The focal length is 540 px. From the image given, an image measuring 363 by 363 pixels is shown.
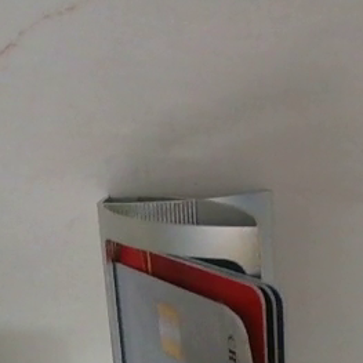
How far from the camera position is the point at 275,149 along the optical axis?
0.446 feet

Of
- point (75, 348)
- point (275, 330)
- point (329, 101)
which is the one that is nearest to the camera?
point (275, 330)

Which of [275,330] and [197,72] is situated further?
[197,72]

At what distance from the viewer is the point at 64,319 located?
0.152 metres

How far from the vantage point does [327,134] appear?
5.24 inches

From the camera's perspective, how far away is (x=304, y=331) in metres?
0.141

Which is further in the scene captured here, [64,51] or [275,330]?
[64,51]

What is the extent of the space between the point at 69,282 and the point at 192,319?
0.190ft

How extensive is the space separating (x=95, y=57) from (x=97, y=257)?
0.171ft

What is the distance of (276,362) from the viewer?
8.8 centimetres

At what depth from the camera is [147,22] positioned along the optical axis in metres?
0.138

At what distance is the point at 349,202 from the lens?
0.440ft

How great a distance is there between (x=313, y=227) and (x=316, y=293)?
18 mm

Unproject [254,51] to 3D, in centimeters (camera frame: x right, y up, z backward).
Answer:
(1.8, 3.1, -13.4)

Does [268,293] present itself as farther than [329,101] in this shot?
No

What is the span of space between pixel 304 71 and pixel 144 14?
0.136 ft

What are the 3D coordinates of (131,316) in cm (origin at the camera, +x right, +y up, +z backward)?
(-1.1, -3.1, -12.4)

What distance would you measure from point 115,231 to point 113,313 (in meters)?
0.022

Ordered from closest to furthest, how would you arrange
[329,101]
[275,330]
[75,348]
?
1. [275,330]
2. [329,101]
3. [75,348]

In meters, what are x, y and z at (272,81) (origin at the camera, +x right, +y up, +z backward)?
(0.022, 0.024, -0.134)

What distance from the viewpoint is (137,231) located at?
118 mm

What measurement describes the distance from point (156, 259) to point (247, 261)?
0.020 meters

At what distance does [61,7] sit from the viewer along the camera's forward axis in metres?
0.141
